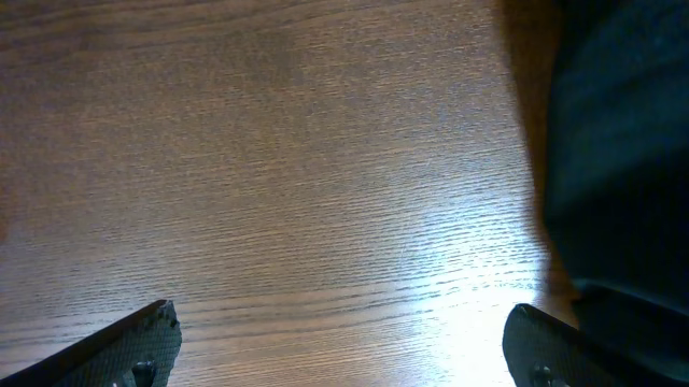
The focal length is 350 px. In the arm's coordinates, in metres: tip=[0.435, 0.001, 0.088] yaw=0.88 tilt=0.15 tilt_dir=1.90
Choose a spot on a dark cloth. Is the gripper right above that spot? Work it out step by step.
Dark cloth: at (630, 161)
Where the gripper would land: (328, 202)
Gap right in the picture: about 0.134 m
Gap up in the picture: about 0.029 m
Picture right, in the arm's axes = (cos(yaw), sin(yaw)) = (cos(0.88), sin(0.88)) = (0.637, 0.771)
Picture up, in the arm's axes = (-sin(yaw), cos(yaw)) = (-0.771, 0.637)
Move = gap right * picture right + gap up * picture up = 0.134 * (0.637, 0.771) + 0.029 * (-0.771, 0.637) = (0.063, 0.122) m
Goal = tip + move = (0.435, 0.001) + (0.063, 0.122) = (0.498, 0.123) m
Distance to move = sqrt(0.063^2 + 0.122^2) = 0.137 m
Lined up (within 0.02 m)? 0.137 >= 0.02, so no
